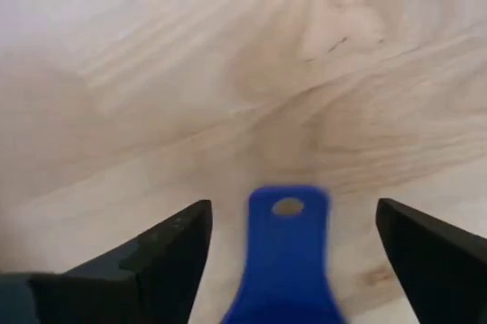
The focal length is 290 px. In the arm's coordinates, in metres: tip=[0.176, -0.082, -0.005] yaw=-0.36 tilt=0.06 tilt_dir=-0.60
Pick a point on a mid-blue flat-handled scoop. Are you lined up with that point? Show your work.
Mid-blue flat-handled scoop: pixel (284, 293)
Going straight down, the gripper lands at: (291, 210)
Error right in the image ≈ -0.002 m
Error up in the image ≈ -0.039 m
Image right, in the arm's axes = (cos(yaw), sin(yaw)) = (cos(-0.36), sin(-0.36)) = (0.936, -0.352)
Image up, in the arm's axes = (-sin(yaw), cos(yaw)) = (0.352, 0.936)
Move = error right * image right + error up * image up = -0.002 * (0.936, -0.352) + (-0.039) * (0.352, 0.936) = (-0.016, -0.036) m
Target = tip + move = (0.176, -0.082) + (-0.016, -0.036) = (0.160, -0.118) m
Distance to move = sqrt((-0.016)^2 + (-0.036)^2) = 0.039 m
Lined up (within 0.02 m)? 0.039 >= 0.02, so no
